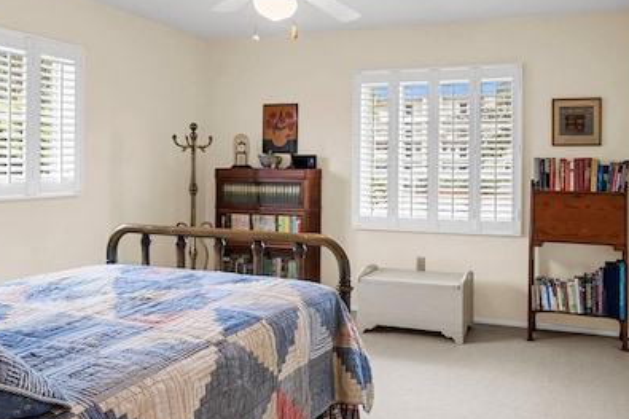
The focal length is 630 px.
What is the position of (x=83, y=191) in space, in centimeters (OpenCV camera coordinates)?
(-167, -13, 452)

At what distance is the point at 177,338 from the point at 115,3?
3440 millimetres

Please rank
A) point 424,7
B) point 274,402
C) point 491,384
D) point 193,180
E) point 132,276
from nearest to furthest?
point 274,402 < point 132,276 < point 491,384 < point 424,7 < point 193,180

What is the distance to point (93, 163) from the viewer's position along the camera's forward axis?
4613 millimetres

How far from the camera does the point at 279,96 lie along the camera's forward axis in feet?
18.9

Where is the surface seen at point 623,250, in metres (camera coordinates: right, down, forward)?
(2.21, 0.29, 4.53)

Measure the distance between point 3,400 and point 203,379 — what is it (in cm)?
61

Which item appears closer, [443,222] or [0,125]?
[0,125]

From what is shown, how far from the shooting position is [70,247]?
14.6 feet

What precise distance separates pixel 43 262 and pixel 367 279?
234 cm

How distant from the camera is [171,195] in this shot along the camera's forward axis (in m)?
5.59

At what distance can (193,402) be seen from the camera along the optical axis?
177cm

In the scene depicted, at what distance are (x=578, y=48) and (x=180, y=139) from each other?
3434 millimetres

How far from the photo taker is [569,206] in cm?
461

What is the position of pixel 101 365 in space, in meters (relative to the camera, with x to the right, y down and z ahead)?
(-0.56, 0.41, 1.67)

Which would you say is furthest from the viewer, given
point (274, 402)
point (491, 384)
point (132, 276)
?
point (491, 384)

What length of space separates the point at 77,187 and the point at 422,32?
303cm

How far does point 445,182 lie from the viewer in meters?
5.23

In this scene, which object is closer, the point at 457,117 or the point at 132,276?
the point at 132,276

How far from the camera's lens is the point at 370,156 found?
215 inches

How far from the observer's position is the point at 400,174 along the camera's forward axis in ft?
17.6

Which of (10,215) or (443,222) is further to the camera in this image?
(443,222)

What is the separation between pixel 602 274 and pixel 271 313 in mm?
3188
